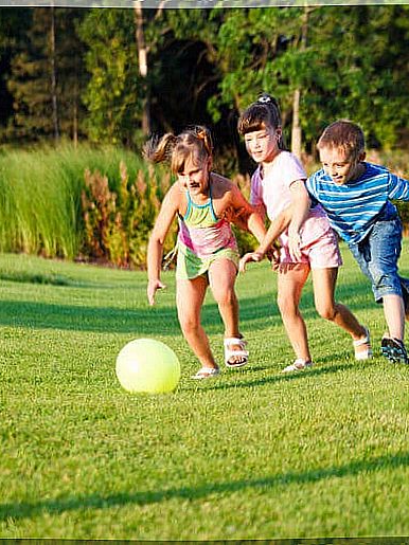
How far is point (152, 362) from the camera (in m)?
5.04
